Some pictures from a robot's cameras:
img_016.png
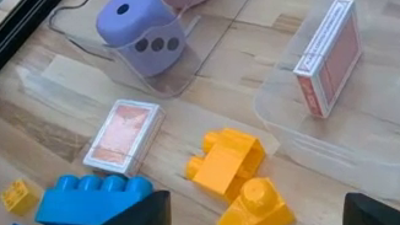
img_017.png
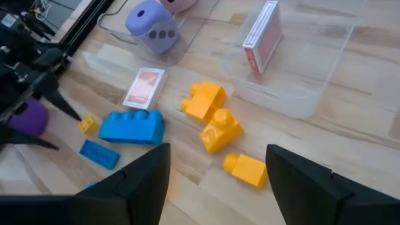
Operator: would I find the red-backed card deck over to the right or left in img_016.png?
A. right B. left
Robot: B.
